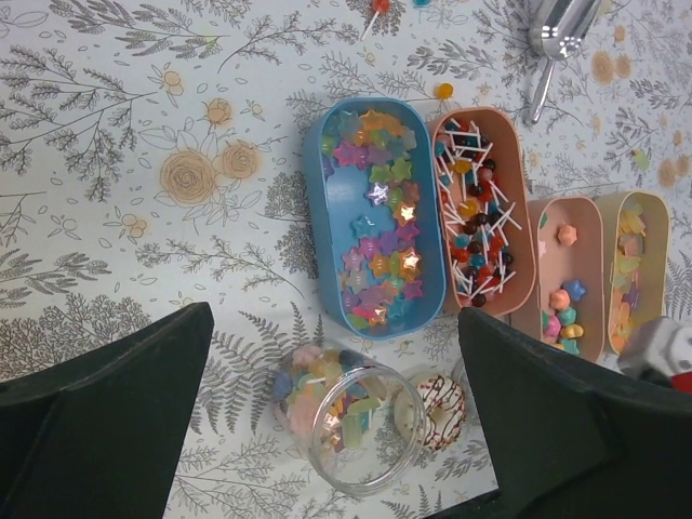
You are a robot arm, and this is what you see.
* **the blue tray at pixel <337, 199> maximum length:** 19.0 cm
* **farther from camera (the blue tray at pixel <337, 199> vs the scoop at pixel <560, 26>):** the scoop
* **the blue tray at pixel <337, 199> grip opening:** 10.6 cm
